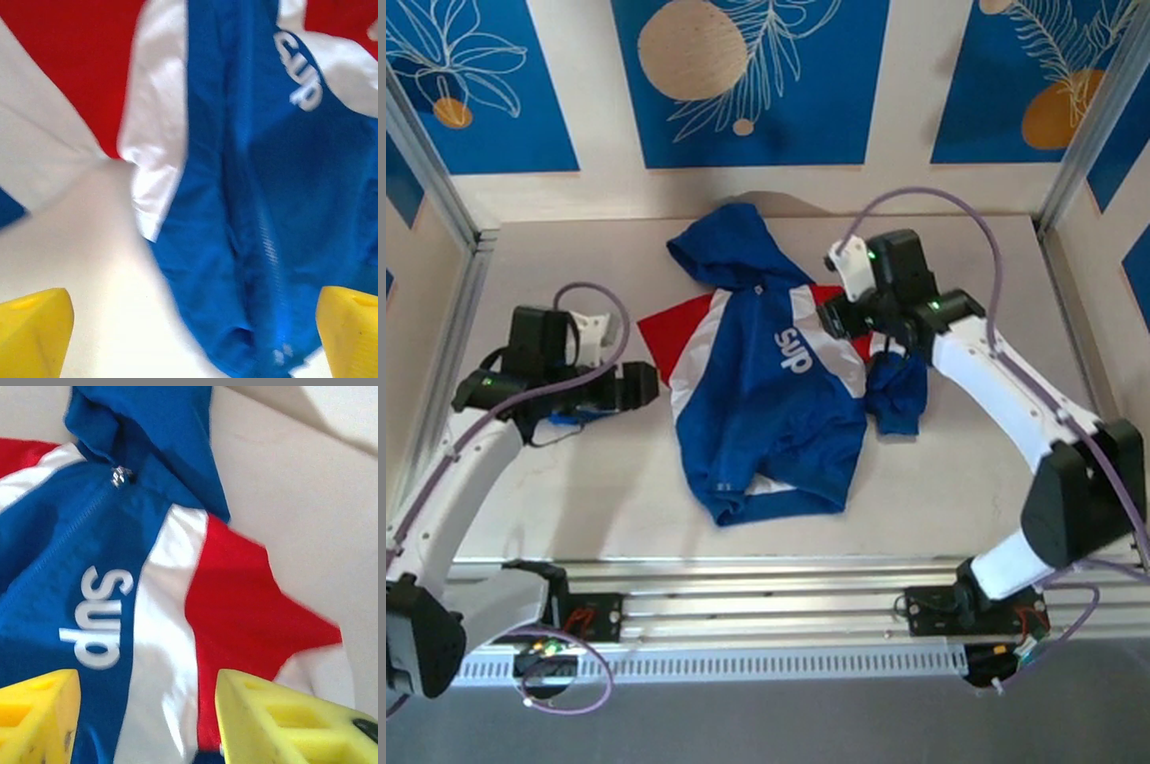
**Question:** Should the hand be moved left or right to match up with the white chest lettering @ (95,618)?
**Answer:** Left

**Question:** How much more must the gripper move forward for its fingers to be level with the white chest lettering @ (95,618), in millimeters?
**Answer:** 150 mm

